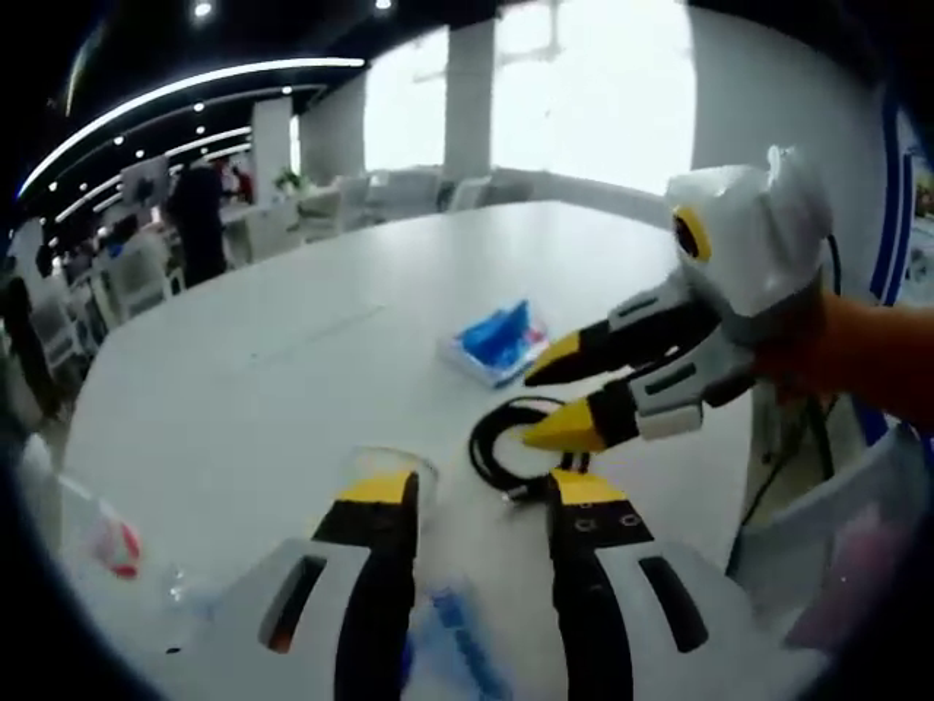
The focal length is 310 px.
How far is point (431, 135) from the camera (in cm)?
286.1
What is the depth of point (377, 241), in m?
0.864
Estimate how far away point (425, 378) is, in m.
0.356
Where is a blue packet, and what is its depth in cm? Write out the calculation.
Location: (496, 339)
Edges: (481, 320), (519, 376)
Span in the image = √((519 - 481)² + (376 - 320)²) = 68 px
Real span ≈ 8.6 cm
Distance from the camera = focal length × real span / span in the image = 310 × 8.6 / 68 = 39.2 cm
